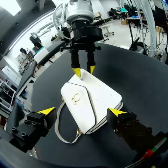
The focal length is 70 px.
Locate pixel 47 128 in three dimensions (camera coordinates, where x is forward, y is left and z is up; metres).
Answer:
(0.073, 0.045, -0.056)

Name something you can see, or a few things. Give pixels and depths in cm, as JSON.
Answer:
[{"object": "gold clasp", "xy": [76, 99], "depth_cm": 21.7}, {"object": "bag", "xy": [98, 98], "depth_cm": 18.8}]

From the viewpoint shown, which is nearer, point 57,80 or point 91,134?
point 91,134

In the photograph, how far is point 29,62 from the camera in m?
3.882

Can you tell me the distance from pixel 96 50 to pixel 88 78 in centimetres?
28.7

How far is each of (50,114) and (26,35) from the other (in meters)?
5.765

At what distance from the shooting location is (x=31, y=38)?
278.9 centimetres

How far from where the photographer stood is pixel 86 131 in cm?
15.2

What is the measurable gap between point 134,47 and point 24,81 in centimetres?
209.5

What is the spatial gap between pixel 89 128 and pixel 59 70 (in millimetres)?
473

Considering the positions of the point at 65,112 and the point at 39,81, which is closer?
the point at 65,112

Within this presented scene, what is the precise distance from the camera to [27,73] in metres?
1.441

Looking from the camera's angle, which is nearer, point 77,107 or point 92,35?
point 92,35

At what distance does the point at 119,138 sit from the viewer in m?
0.143

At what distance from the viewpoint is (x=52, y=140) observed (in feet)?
0.715

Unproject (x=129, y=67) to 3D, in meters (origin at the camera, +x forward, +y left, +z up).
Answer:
(0.260, -0.188, 0.068)

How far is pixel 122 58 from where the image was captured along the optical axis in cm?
30.5

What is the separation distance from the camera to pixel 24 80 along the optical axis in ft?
3.829
